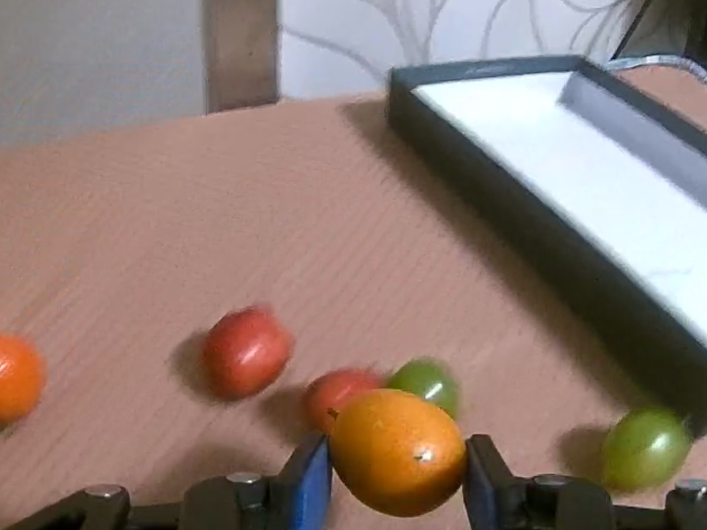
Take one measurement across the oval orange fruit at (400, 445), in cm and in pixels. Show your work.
True size ≈ 2.8 cm
Opposite edges: (369, 508), (423, 400)
Size in the image = √((423 - 369)² + (508 - 400)²) = 121 px
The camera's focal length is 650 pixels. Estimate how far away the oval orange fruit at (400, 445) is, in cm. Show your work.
Depth = focal length · true size / size in the image = 650 · 2.8 / 121 = 15.0 cm
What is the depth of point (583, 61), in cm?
47.1
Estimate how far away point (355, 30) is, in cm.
55.3
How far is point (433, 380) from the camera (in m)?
0.23
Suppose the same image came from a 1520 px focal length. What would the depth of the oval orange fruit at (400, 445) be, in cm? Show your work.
Depth = focal length · true size / size in the image = 1520 · 2.8 / 121 = 35.2 cm
